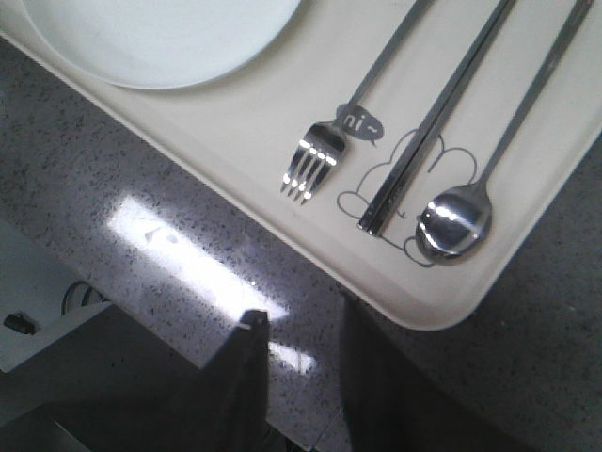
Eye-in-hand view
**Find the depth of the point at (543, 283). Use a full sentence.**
Along the camera's viewing axis, the point at (543, 283) is 26.2 cm out.

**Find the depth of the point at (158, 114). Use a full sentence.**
Along the camera's viewing axis, the point at (158, 114) is 28.8 cm out.

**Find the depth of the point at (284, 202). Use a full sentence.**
Along the camera's viewing axis, the point at (284, 202) is 27.6 cm out.

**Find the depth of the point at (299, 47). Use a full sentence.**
Along the camera's viewing axis, the point at (299, 47) is 28.7 cm out.

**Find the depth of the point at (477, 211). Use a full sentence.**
Along the camera's viewing axis, the point at (477, 211) is 26.4 cm out.

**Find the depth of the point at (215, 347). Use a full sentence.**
Along the camera's viewing axis, the point at (215, 347) is 27.0 cm out.

